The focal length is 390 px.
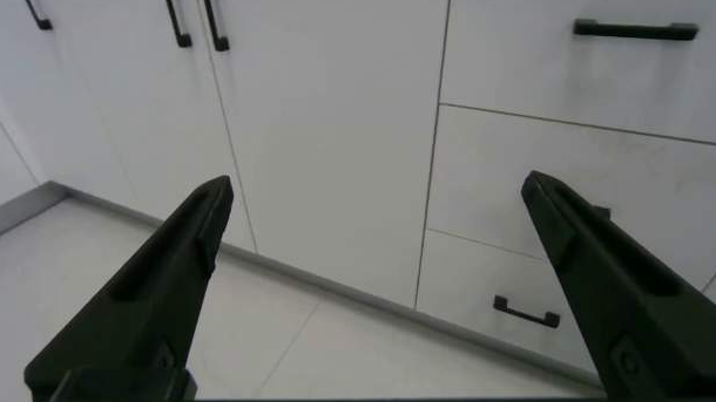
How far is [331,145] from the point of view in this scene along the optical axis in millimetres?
642

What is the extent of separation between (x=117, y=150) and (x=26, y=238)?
19.72 inches

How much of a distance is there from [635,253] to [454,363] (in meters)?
0.77

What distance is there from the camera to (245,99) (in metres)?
0.67

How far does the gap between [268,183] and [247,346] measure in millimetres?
363

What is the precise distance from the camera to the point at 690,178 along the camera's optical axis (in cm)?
44.6

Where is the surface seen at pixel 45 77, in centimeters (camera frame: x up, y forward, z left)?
(29.1, 91.4, 74.0)

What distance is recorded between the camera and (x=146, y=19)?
0.68 meters

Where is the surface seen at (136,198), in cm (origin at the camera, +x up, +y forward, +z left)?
(0.5, 102.4, 59.1)

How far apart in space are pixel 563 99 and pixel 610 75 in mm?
50

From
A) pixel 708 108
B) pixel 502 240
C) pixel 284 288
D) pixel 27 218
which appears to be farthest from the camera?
pixel 27 218

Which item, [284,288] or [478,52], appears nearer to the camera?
[478,52]

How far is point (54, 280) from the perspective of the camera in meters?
1.00

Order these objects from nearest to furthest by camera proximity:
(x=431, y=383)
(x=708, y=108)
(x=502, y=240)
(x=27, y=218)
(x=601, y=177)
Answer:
(x=708, y=108)
(x=601, y=177)
(x=502, y=240)
(x=431, y=383)
(x=27, y=218)

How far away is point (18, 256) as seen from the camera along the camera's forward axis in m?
1.08

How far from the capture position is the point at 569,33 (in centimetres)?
42.4

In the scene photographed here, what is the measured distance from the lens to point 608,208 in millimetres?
500

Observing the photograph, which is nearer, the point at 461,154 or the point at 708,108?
the point at 708,108

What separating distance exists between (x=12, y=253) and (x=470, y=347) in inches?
49.84

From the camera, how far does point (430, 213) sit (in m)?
0.63

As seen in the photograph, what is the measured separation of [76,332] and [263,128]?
2.117 ft

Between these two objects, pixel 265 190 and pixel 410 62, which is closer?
pixel 410 62

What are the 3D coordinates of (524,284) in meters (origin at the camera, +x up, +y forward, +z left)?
(-0.134, 0.617, -0.266)
